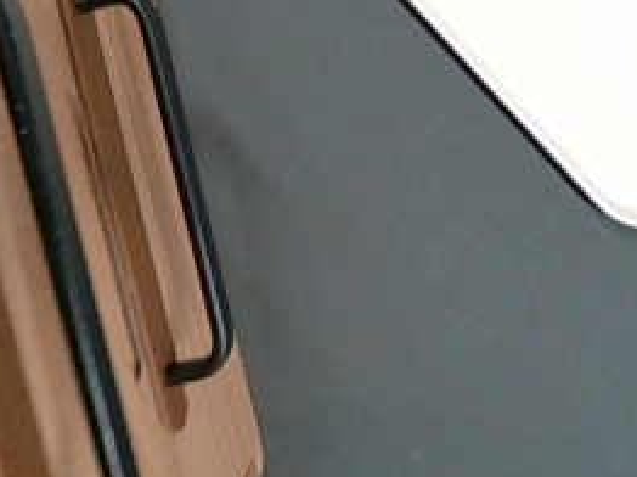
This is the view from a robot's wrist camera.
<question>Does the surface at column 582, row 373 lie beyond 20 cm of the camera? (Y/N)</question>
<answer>Y</answer>
